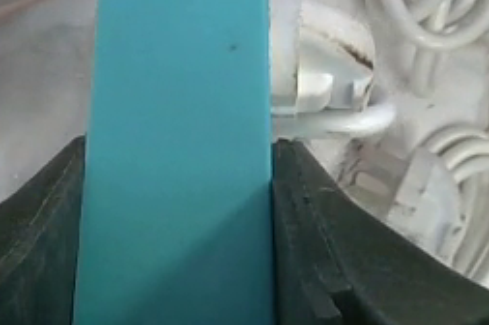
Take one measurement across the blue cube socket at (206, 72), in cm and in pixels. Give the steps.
Real size ≈ 3.0 cm
Edge pixels: (95, 72), (267, 72)
Size in pixels = 267 - 95 = 172 px
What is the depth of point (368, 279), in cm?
8.0
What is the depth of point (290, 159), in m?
0.129
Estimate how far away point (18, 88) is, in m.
0.240
